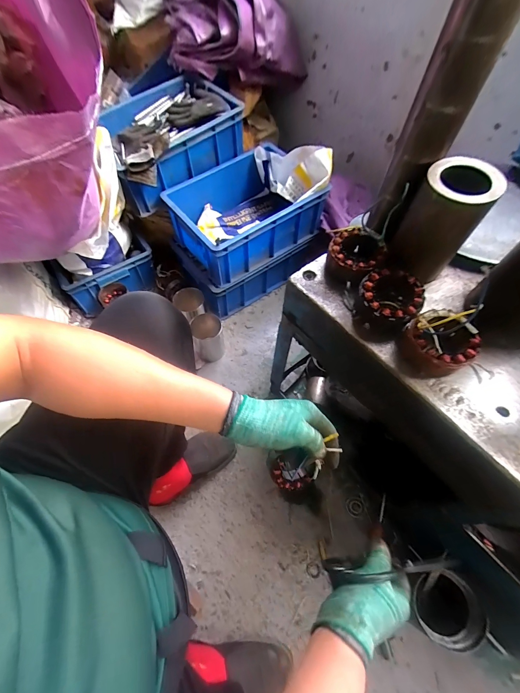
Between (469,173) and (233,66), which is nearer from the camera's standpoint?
(469,173)

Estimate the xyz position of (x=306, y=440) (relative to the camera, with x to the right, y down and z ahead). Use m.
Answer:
(0.051, 0.112, 0.327)

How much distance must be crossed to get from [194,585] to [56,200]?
80.5cm

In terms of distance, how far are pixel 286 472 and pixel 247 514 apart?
30.7 cm

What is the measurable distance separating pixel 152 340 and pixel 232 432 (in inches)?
7.42

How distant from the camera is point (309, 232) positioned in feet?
3.225

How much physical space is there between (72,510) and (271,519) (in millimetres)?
546

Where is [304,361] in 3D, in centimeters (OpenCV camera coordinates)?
(12.1, 5.6, 86.5)

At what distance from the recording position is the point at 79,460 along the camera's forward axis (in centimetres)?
35.9

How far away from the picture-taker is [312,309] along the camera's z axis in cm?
49.4

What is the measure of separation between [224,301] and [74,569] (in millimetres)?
786

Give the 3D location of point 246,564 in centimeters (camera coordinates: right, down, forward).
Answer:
(-3.4, 52.2, 62.8)

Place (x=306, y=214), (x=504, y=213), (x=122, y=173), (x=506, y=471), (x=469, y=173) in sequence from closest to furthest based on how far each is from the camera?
(x=506, y=471)
(x=469, y=173)
(x=504, y=213)
(x=122, y=173)
(x=306, y=214)

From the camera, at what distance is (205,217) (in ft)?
3.117

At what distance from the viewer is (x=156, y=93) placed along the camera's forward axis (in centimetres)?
94.2

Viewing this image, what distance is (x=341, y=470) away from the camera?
723mm

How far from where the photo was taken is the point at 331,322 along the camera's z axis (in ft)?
1.561

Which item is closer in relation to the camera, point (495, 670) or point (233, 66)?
point (495, 670)

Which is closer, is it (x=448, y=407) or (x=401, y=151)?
(x=448, y=407)

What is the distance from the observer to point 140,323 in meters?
0.417

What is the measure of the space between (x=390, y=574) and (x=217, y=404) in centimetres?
29.0

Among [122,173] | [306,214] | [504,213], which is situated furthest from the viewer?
[306,214]

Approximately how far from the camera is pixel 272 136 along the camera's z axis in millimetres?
1163
